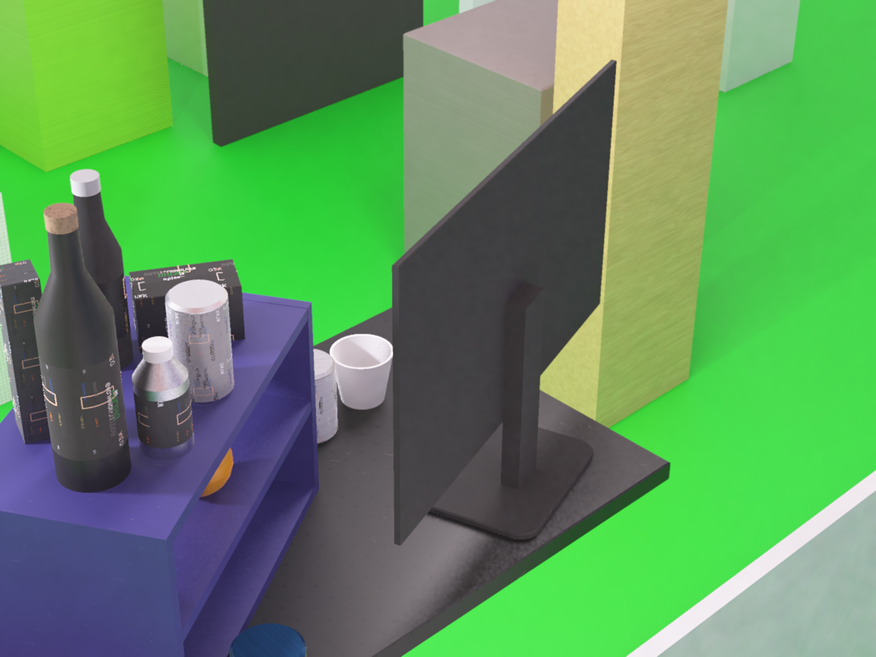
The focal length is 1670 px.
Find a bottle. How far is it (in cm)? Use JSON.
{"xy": [162, 402], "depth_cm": 168.8}
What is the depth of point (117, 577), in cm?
166.2
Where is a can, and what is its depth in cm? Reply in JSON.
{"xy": [201, 337], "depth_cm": 176.2}
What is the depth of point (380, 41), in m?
5.038
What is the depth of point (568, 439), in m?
2.219
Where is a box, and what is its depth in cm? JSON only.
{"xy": [23, 347], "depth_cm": 168.9}
